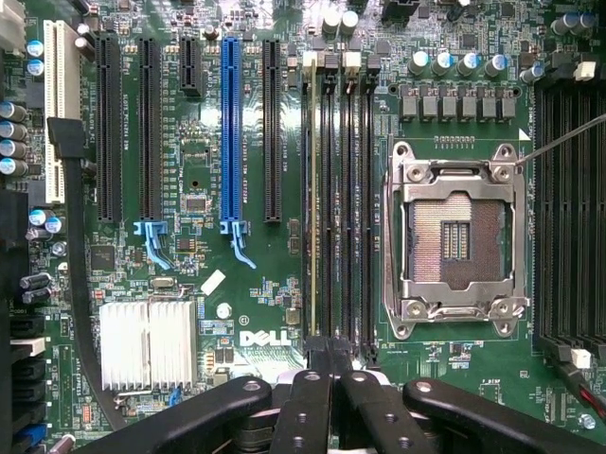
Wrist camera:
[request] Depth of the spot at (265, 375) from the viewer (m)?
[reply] 0.192 m
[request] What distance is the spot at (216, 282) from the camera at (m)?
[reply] 0.190 m
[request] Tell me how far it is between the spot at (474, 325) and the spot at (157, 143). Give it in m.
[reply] 0.190 m
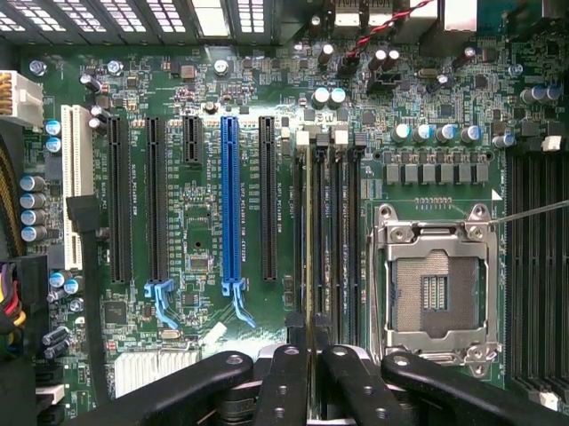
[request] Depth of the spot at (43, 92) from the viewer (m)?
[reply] 0.191 m
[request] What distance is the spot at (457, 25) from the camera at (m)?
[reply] 0.171 m
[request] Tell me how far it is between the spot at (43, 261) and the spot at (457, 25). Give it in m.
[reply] 0.248 m
